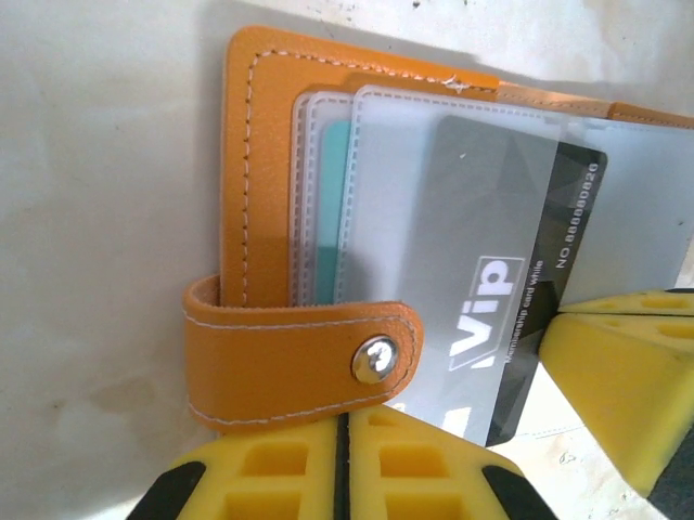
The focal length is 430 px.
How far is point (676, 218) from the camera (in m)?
0.125
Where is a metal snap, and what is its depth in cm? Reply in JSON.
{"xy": [374, 360], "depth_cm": 7.5}
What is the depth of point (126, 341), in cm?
7.5
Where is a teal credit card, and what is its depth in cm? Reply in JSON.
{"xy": [334, 206], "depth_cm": 7.8}
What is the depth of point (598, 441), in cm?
10.1
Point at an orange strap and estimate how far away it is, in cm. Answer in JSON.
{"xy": [293, 358], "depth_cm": 6.8}
